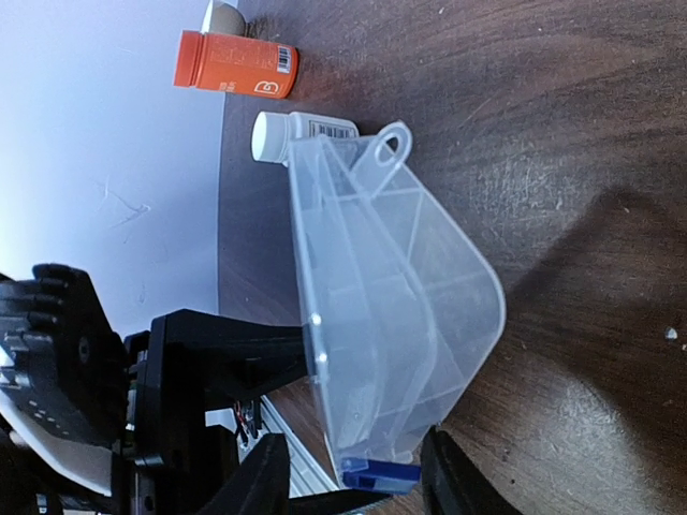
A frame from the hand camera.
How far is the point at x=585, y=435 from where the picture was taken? 9.6 centimeters
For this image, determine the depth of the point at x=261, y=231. 38.5 centimeters
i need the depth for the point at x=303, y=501 10.3 centimeters
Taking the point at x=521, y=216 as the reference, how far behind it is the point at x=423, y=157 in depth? 4.5 centimeters
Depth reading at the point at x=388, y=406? 6.0 centimeters
